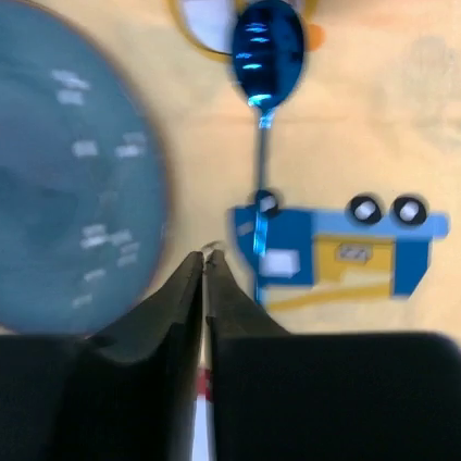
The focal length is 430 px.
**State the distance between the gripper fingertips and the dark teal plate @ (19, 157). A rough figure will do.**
0.20 meters

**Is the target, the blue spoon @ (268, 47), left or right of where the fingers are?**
right

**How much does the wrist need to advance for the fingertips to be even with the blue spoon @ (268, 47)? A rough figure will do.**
0.14 meters

